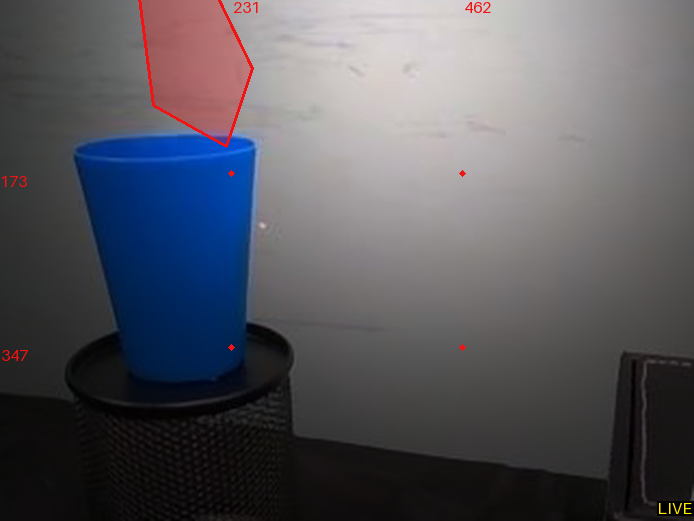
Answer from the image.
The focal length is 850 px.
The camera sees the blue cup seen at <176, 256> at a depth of 28.8 centimeters.
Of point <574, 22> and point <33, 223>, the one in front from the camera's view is point <574, 22>.
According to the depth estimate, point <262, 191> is 75.7 centimeters from the camera.
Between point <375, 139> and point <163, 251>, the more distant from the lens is point <375, 139>.
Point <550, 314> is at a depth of 70.9 centimeters.
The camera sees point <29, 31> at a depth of 78.3 centimeters.
